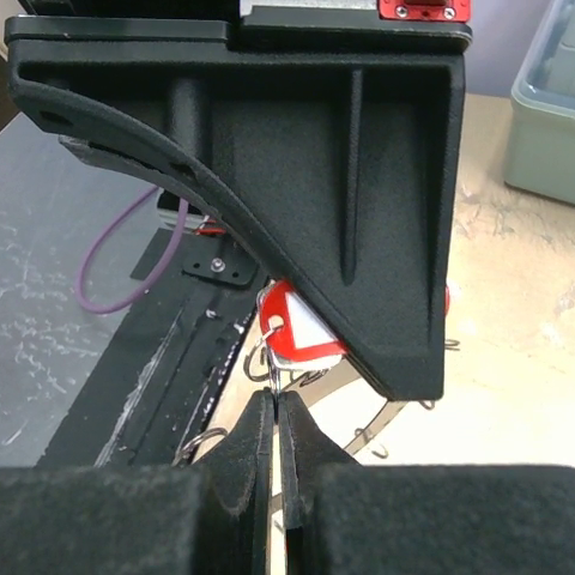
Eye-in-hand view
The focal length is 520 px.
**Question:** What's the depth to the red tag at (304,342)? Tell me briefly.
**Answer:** Along the camera's viewing axis, the red tag at (304,342) is 13.0 centimeters out.

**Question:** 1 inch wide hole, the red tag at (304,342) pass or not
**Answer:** Yes.

